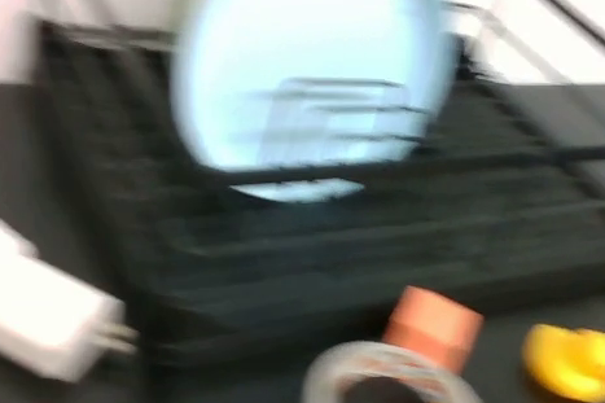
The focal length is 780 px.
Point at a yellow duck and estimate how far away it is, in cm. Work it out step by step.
Pixel: (584, 364)
Endpoints: (572, 398), (584, 329)
Apparent span = √((584 - 572)² + (398 - 329)²) = 70 px
Actual span ≈ 4.6 cm
Distance = focal length · actual span / apparent span = 780 · 4.6 / 70 = 51.3 cm
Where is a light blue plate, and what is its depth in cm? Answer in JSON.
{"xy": [293, 11], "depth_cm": 52.2}
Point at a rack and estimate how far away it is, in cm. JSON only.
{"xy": [495, 220], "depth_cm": 64.4}
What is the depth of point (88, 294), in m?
0.44
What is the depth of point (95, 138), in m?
0.56
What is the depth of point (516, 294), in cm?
57.9
